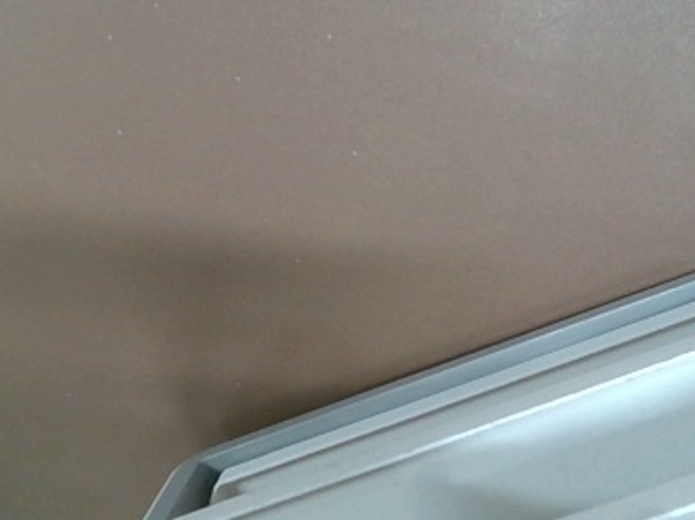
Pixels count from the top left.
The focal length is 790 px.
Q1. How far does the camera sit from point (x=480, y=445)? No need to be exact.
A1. 23 cm.

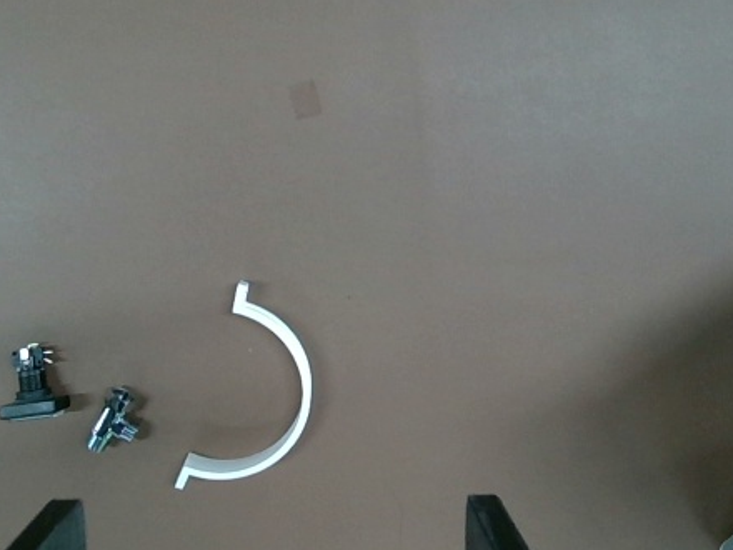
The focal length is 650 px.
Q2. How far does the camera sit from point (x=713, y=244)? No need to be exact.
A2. 59 cm.

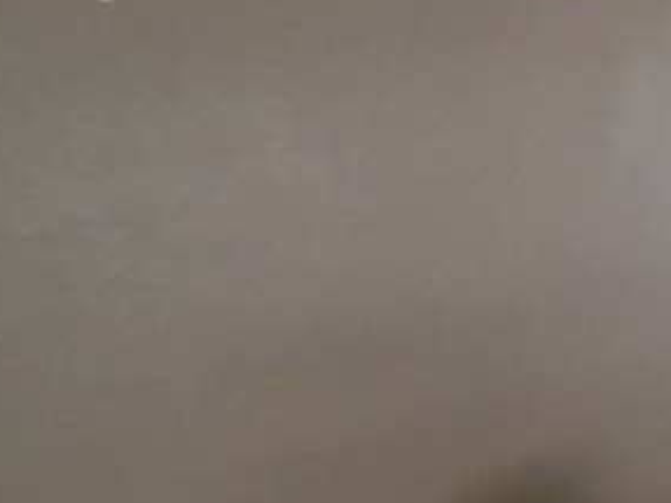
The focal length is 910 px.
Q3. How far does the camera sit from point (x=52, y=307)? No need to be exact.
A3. 41 cm.

